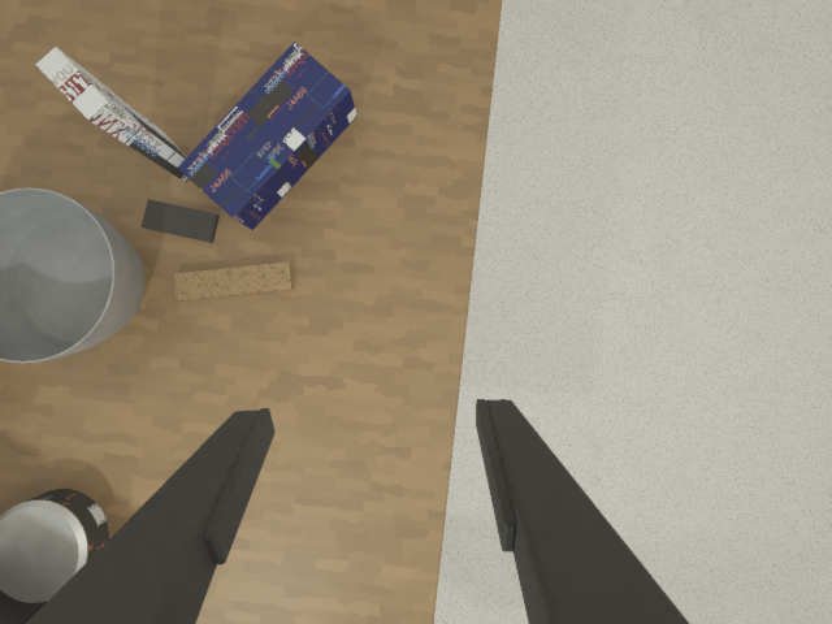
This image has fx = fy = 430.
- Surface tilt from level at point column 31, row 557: 0°
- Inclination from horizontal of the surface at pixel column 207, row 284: 0°
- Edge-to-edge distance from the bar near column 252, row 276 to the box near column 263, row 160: 1.4 inches
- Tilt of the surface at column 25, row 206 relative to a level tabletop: 79°
